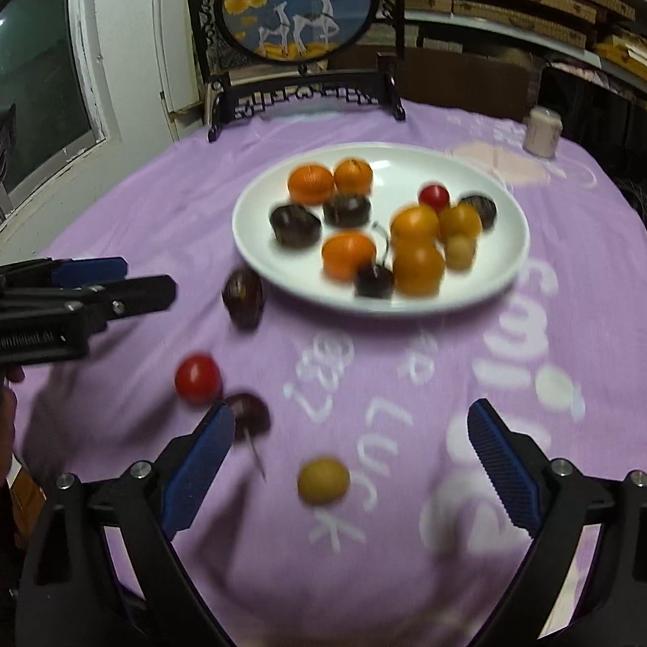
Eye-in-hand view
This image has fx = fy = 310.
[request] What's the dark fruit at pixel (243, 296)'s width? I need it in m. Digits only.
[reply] 0.027
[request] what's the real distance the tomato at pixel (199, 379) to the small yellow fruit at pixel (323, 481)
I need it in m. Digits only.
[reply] 0.089
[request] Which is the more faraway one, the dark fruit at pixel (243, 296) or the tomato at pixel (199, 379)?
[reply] dark fruit
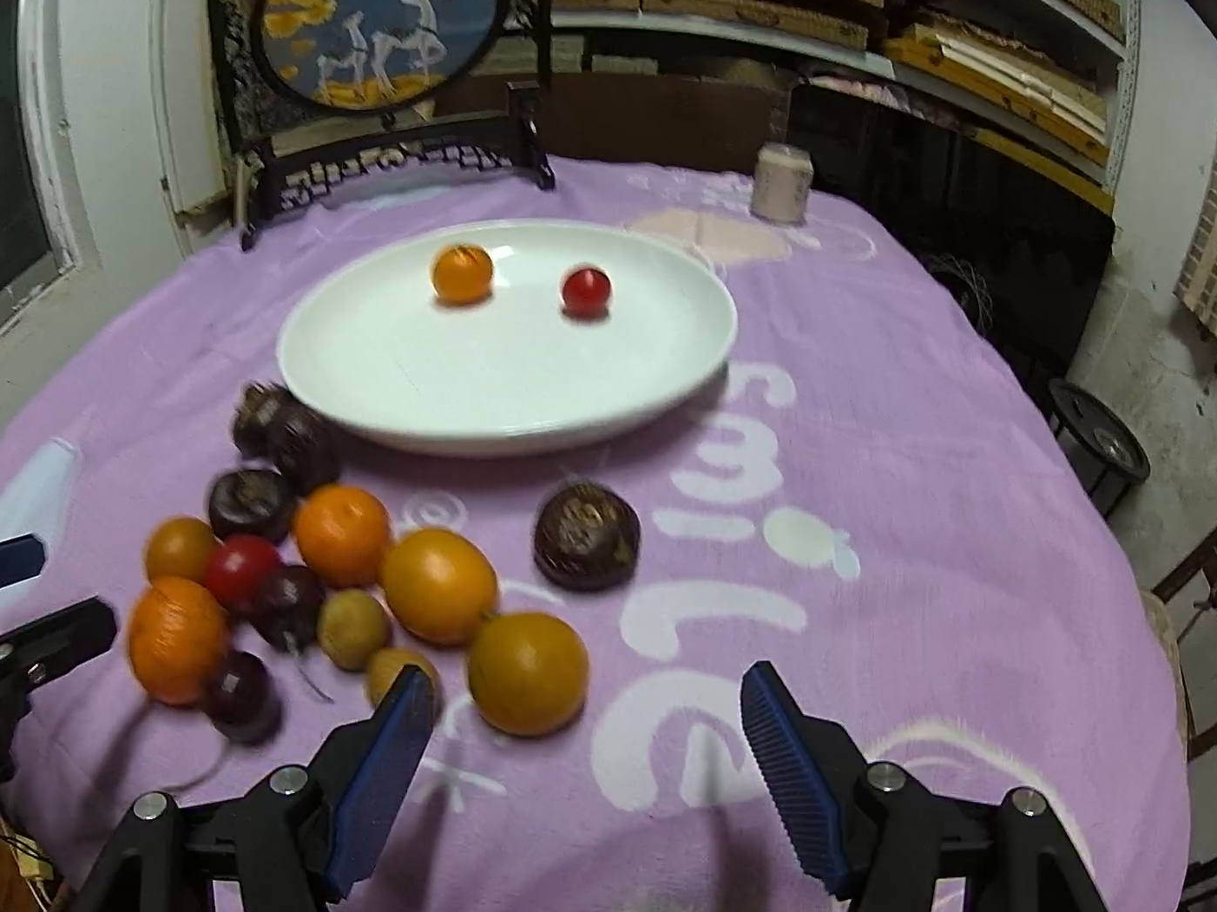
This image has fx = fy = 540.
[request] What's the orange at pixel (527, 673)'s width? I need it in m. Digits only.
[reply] 0.035
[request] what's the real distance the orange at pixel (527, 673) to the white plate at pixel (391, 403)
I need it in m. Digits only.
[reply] 0.171
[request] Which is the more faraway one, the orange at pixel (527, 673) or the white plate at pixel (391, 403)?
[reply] white plate
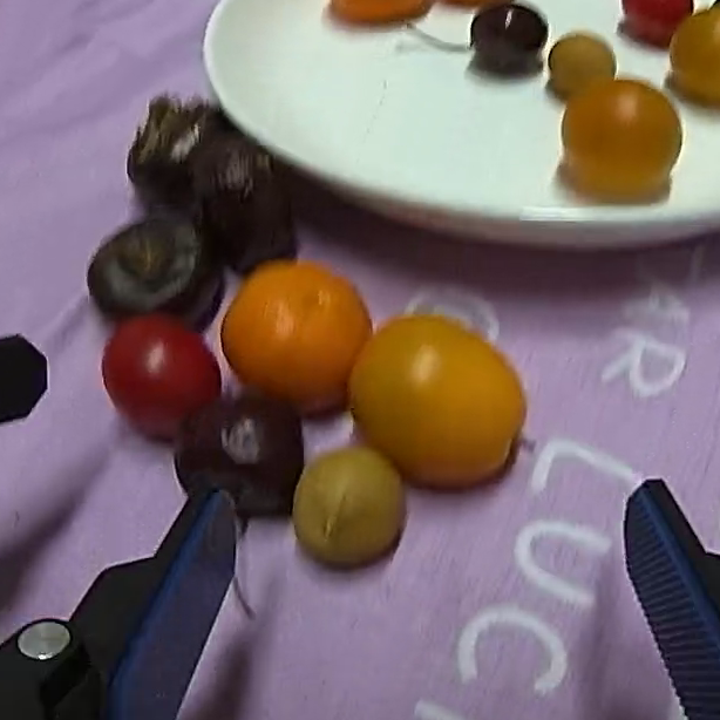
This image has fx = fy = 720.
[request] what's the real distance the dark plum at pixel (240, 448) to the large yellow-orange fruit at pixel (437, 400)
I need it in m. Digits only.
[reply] 0.044
